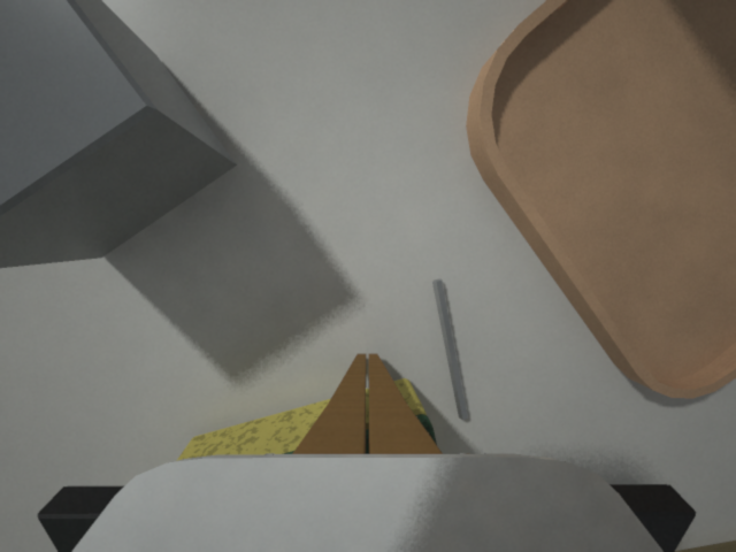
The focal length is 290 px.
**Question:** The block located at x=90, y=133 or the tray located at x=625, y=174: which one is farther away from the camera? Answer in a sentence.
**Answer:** Looking at the block located at x=90, y=133 and the tray located at x=625, y=174, the one further back is the tray.

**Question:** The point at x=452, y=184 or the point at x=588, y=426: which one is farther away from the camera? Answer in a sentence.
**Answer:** Looking at the point at x=452, y=184 and the point at x=588, y=426, the one further back is the point at x=588, y=426.

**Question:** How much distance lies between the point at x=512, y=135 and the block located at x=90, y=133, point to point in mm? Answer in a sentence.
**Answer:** Between the point at x=512, y=135 and the block located at x=90, y=133, the distance is 119 mm.

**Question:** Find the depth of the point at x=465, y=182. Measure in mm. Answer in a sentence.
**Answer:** The distance between the lens and the point at x=465, y=182 is 110 mm.

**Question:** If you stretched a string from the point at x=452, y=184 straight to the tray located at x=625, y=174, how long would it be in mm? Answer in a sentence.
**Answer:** Measured in 3D, the distance from the point at x=452, y=184 to the tray located at x=625, y=174 is 69 mm.

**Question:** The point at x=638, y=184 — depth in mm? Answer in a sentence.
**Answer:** The depth at the point at x=638, y=184 is 115 mm.

